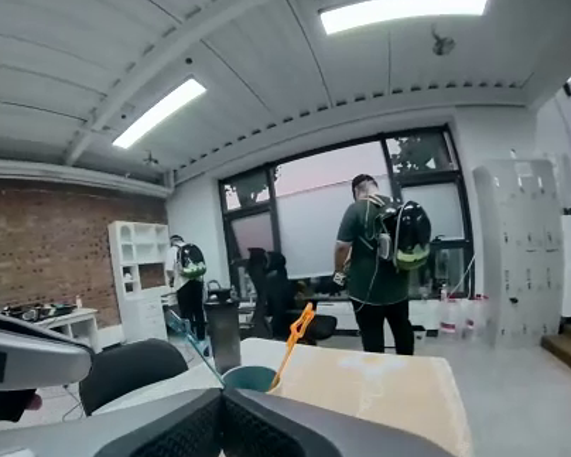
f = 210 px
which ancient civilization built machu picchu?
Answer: the inca
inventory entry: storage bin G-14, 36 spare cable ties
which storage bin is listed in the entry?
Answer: the entry lists storage bin G-14.
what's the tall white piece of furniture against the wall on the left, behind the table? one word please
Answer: shelf
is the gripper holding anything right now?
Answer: no, it doesn't look like the gripper is holding anything.
Compute the norm of the vector from the spot at pixel x=142, y=283 to the cup seen at x=249, y=377. Say it as you would aloud.
Answer: Three hundred twenty-five centimetres
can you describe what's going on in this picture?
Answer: two people wearing backpacks are standing in a bright room with big dark-framed windows and a brick wall on the left. in the foreground there's a table with a cup and an orange object on it, and a dark chair beside it. long lights hang from the pale ceiling.
